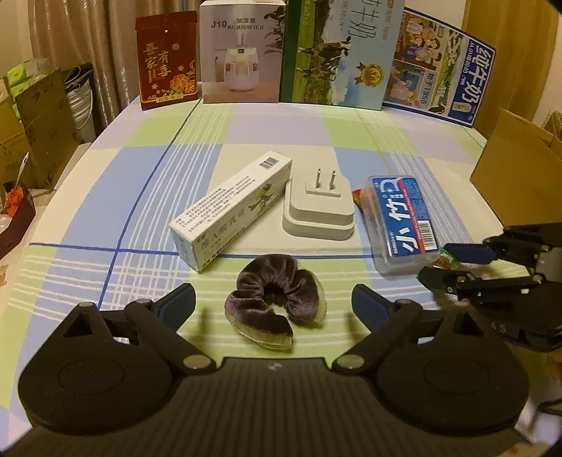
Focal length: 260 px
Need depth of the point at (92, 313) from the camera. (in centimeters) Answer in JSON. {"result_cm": 7.2}
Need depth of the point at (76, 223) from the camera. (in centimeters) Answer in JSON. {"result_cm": 21.4}
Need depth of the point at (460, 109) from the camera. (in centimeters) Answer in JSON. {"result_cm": 45.0}
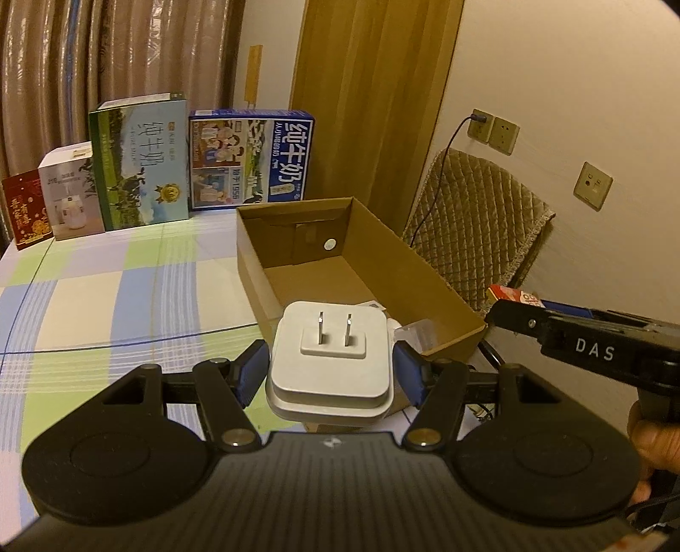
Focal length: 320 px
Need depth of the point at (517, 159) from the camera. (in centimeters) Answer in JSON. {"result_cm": 70.0}
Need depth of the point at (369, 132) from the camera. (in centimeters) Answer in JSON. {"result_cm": 84.7}
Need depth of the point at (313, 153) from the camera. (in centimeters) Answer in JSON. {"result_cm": 81.2}
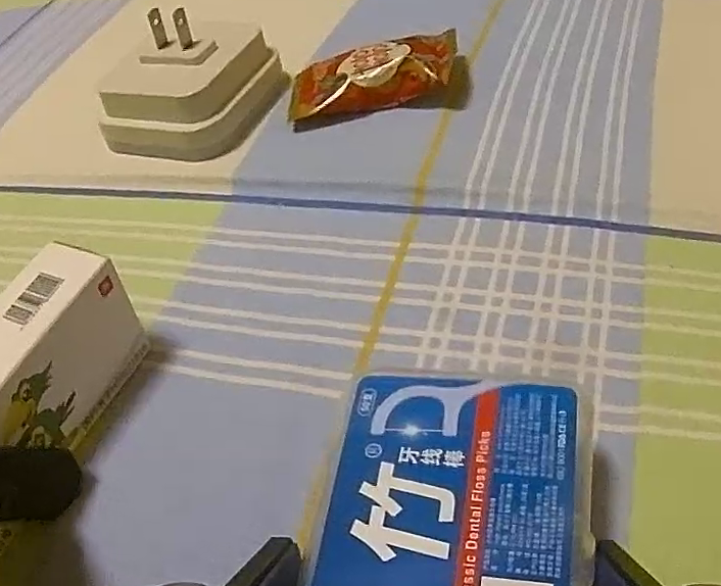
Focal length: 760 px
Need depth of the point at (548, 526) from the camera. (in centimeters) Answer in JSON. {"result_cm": 12.0}
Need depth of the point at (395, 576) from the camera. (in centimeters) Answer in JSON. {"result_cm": 11.7}
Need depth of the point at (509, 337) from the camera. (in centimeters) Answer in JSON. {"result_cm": 20.5}
